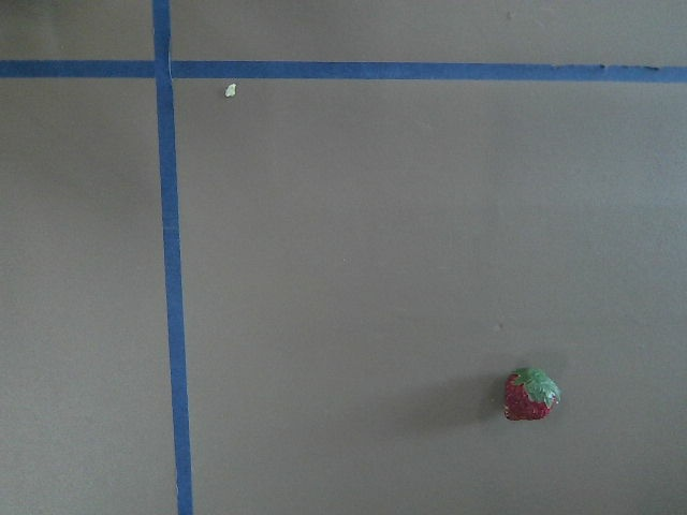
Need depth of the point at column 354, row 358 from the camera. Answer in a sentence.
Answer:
In this image, the depth of the point at column 354, row 358 is roughly 32.0 cm.
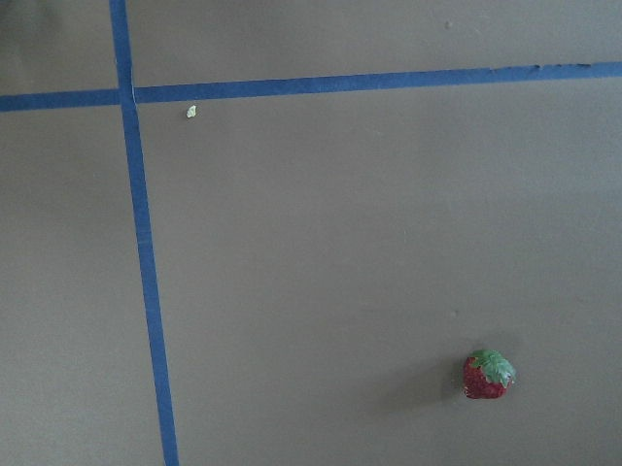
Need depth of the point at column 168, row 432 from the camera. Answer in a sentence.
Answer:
In this image, the depth of the point at column 168, row 432 is roughly 31.3 cm.
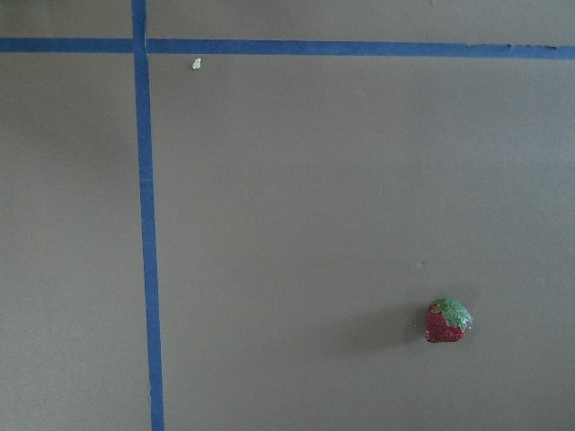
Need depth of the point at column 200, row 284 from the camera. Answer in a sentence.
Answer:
In this image, the depth of the point at column 200, row 284 is roughly 31.3 cm.
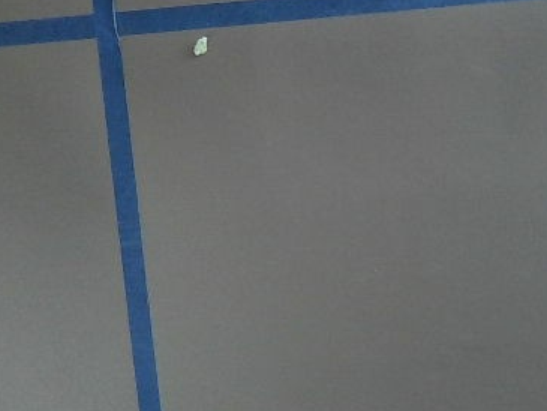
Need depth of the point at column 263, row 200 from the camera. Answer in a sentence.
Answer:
In this image, the depth of the point at column 263, row 200 is roughly 29.9 cm.
